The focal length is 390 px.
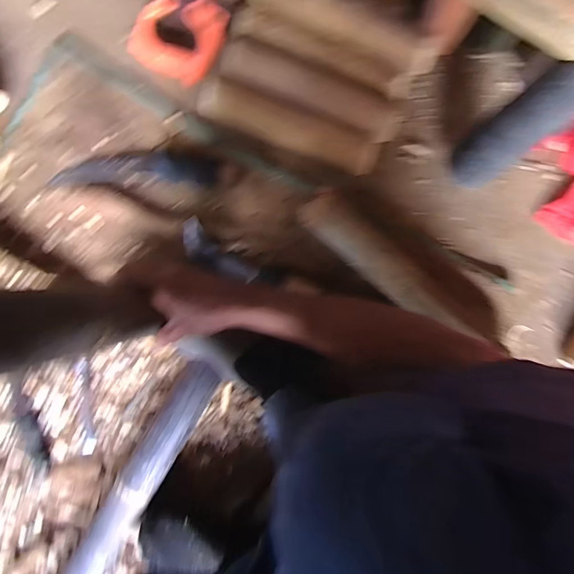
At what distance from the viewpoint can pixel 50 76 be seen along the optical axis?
23.66 inches

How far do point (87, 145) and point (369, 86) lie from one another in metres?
0.447

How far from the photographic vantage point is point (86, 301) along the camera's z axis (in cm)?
33.7

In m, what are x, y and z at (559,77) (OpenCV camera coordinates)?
(0.310, -0.239, 0.446)

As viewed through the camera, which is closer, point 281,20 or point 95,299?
point 95,299

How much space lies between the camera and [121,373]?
63.8 cm

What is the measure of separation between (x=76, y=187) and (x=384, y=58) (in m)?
0.511

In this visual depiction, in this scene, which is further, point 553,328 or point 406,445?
point 553,328

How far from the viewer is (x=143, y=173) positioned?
621 mm

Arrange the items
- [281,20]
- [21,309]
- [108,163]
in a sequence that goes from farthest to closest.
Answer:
[108,163], [281,20], [21,309]

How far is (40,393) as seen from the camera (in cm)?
63.0

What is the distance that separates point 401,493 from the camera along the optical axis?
0.209 meters

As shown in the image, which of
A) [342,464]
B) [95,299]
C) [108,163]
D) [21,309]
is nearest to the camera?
[342,464]

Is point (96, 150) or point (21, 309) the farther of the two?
point (96, 150)

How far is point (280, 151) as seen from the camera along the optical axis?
62.1cm

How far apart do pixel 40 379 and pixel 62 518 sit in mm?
229

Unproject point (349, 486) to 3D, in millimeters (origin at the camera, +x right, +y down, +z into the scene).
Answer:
(33, 104, 204)

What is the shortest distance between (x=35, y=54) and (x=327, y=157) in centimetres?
46.8

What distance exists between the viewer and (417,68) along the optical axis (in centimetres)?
53.6

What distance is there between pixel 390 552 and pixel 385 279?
0.446 metres

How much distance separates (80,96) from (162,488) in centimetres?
61.4

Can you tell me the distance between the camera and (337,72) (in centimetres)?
58.6

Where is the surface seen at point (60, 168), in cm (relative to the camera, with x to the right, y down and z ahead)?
(-36.0, -18.9, 62.2)
